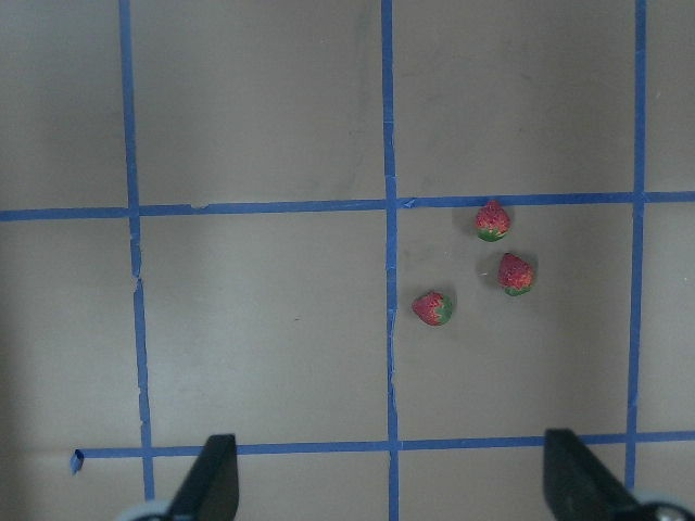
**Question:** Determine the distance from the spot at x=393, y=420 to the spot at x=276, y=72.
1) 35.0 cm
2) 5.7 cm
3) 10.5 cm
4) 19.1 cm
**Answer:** 1

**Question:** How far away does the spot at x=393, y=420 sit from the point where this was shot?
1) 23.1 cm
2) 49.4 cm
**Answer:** 2

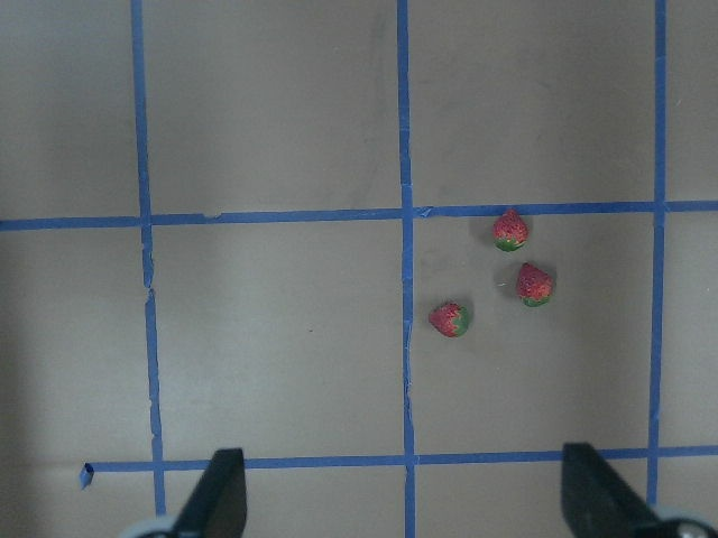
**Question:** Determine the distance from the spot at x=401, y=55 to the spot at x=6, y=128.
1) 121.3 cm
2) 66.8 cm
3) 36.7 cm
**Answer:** 3

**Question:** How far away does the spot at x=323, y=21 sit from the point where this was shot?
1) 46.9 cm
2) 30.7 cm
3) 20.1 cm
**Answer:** 1

